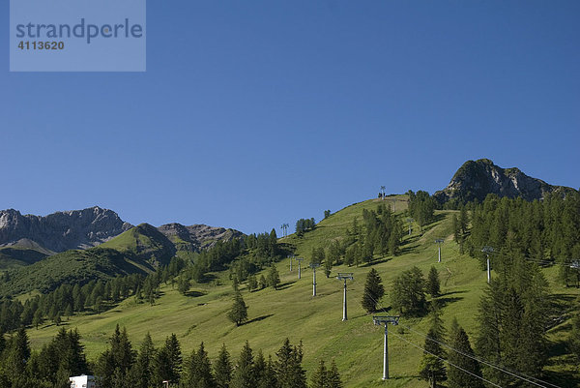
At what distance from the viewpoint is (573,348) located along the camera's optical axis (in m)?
79.6

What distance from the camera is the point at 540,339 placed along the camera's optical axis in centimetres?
7700

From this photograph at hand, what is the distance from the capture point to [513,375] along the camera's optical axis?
7456 cm

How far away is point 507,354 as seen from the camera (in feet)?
258

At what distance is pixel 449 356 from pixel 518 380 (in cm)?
930

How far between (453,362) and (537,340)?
11775 mm

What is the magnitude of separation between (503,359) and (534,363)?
411cm

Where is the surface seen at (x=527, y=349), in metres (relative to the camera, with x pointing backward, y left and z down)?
(-75.81, -32.16, 21.09)

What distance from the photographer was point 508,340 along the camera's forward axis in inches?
3125

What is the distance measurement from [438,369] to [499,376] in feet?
27.4

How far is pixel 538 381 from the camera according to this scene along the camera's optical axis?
74188mm

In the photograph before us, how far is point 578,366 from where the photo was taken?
255 feet

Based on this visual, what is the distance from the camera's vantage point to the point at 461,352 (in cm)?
7762

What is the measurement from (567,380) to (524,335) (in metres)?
7.68

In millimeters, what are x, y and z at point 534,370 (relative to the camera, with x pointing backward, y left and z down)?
(-74812, -32637, 23524)

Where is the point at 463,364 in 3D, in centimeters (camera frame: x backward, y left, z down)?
(-7662, -2376, 2330)

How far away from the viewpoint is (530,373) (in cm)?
7469
